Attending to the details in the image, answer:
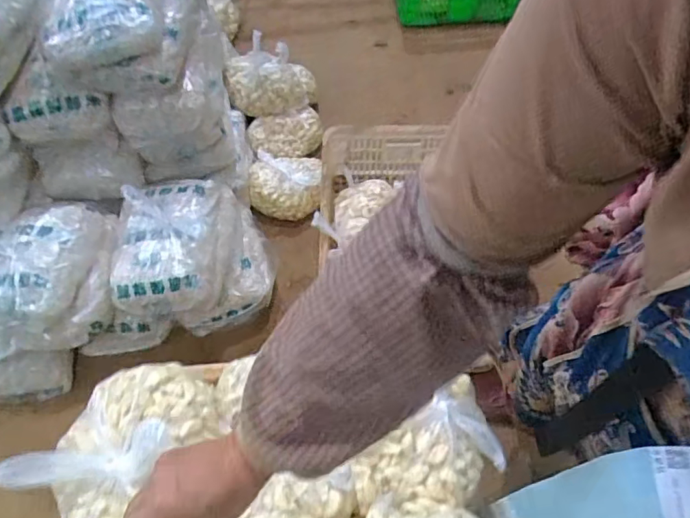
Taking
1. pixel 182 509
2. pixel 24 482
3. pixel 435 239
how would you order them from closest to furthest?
1. pixel 435 239
2. pixel 182 509
3. pixel 24 482

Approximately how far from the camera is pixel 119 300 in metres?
1.002

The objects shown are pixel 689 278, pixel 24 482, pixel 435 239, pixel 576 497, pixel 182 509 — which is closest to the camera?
pixel 689 278

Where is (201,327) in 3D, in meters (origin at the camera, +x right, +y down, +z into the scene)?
(-0.317, 0.153, 1.126)

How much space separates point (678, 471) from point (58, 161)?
1.148 m

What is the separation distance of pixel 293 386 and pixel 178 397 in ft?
0.911

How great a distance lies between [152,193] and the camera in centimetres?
104.7

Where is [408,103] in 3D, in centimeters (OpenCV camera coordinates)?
(19.7, -48.3, 165.3)

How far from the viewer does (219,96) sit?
114.8 cm

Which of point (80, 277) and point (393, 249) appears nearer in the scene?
point (393, 249)

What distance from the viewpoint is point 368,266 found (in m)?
0.313

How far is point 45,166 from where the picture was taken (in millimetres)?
1065

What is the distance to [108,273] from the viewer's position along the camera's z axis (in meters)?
1.018

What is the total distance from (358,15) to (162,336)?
1.171m

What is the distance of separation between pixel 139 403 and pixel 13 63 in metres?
0.758

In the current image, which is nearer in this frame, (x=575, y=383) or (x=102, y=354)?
(x=575, y=383)

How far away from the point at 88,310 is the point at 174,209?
253 millimetres

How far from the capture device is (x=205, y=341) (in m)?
1.156

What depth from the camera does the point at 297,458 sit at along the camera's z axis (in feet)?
1.127

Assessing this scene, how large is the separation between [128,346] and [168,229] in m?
0.306

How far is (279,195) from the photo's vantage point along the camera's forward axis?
1.291 metres

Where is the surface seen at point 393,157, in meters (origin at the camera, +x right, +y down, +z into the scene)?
(0.124, -0.257, 1.342)

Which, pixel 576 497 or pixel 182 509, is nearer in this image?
pixel 182 509
